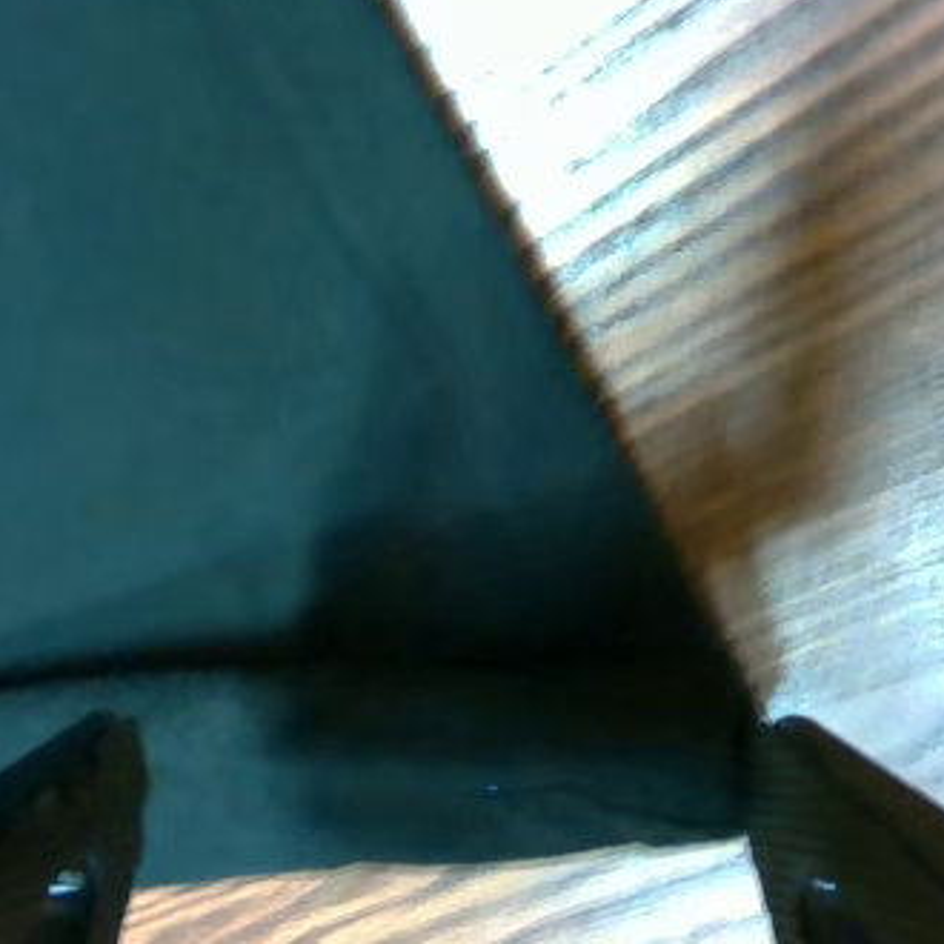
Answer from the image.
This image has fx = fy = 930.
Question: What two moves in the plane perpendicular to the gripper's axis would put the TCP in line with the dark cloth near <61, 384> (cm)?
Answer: left 5.4, then up 2.2

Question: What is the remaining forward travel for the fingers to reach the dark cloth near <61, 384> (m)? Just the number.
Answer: 0.050

